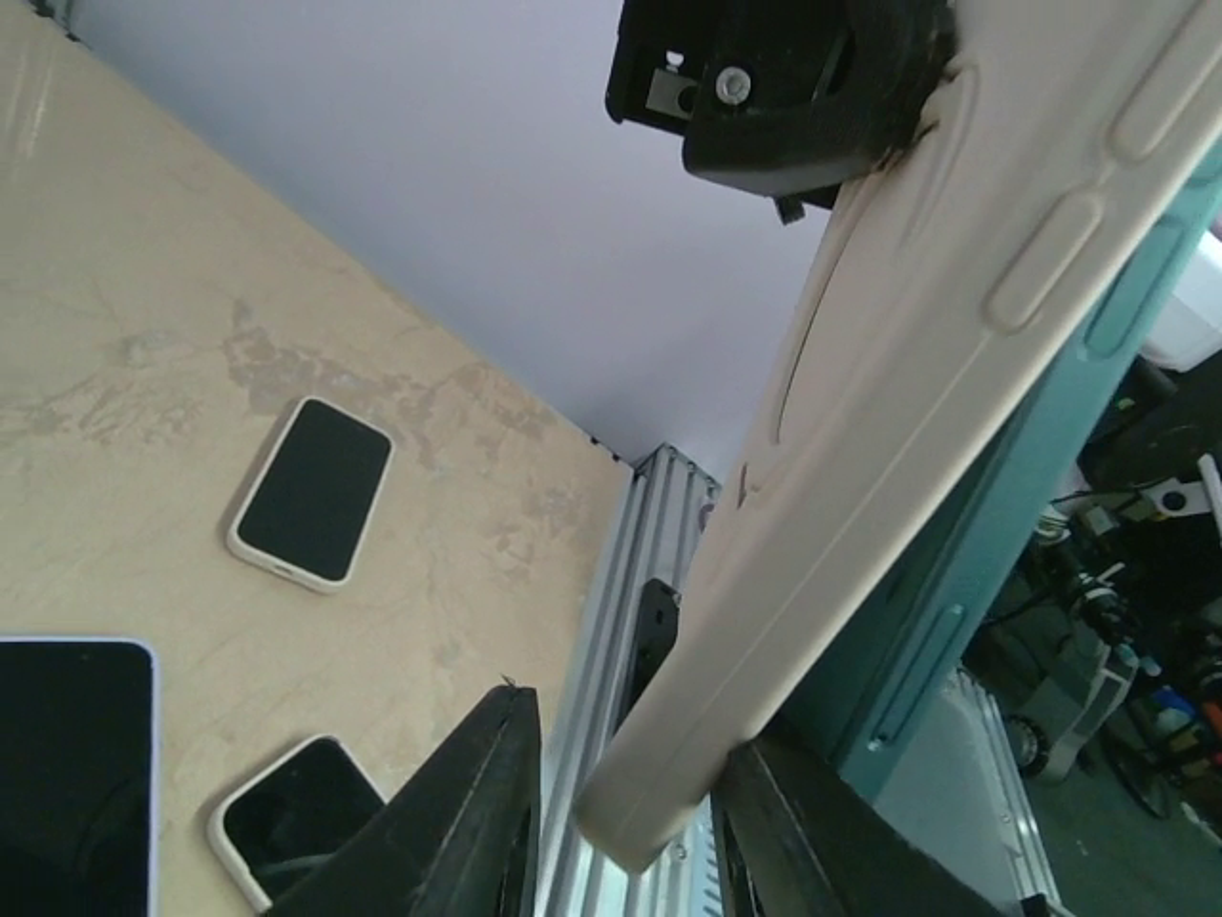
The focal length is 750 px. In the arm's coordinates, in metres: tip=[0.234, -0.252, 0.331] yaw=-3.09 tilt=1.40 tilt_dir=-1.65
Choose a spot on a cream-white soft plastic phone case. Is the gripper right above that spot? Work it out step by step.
Cream-white soft plastic phone case: pixel (1075, 113)
Going straight down, the gripper lands at: (623, 725)
Offset right in the picture ~ -0.015 m (measured in the arm's xy plane; from this camera angle, the point appears right of the landing spot)
Offset up in the picture ~ 0.005 m
Picture right, in the arm's axes = (cos(yaw), sin(yaw)) = (cos(-3.09), sin(-3.09)) = (-0.999, -0.052)
Picture up, in the arm's axes = (-sin(yaw), cos(yaw)) = (0.052, -0.999)
Move = offset right * picture right + offset up * picture up = -0.015 * (-0.999, -0.052) + 0.005 * (0.052, -0.999) = (0.015, -0.004) m
Target = tip + move = (0.234, -0.252) + (0.015, -0.004) = (0.249, -0.256) m
Distance to move = sqrt(0.015**2 + (-0.004)**2) = 0.016 m
Lined up (within 0.02 m)? 0.016 < 0.02, so yes
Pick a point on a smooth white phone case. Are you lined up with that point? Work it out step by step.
Smooth white phone case: pixel (249, 553)
Going straight down, the gripper lands at: (623, 725)
Offset right in the picture ~ -0.043 m
Offset up in the picture ~ 0.253 m
Picture right, in the arm's axes = (cos(yaw), sin(yaw)) = (cos(-3.09), sin(-3.09)) = (-0.999, -0.052)
Picture up, in the arm's axes = (-sin(yaw), cos(yaw)) = (0.052, -0.999)
Move = offset right * picture right + offset up * picture up = -0.043 * (-0.999, -0.052) + 0.253 * (0.052, -0.999) = (0.056, -0.251) m
Target = tip + move = (0.234, -0.252) + (0.056, -0.251) = (0.290, -0.503) m
Distance to move = sqrt(0.056**2 + (-0.251)**2) = 0.257 m
Lined up (within 0.02 m)? 0.257 >= 0.02, so no
